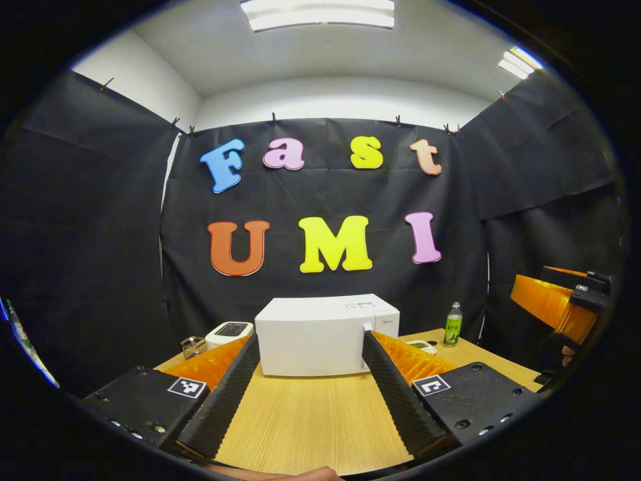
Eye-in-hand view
Operator: I want the one farther from the camera, the white microwave at (325,334) or the green bottle at (453,324).
Robot: The green bottle.
Operator: Tell me how far it is between the green bottle at (453,324) and the white microwave at (325,334).
Robot: 0.496m.
Operator: State how much farther from the camera the spot at (228,237) is than the spot at (445,343).
Robot: 0.375m.
Operator: Answer this for the image: the spot at (214,394) closer to the camera than the white appliance at (229,332)? Reply YES or NO.
Robot: YES.
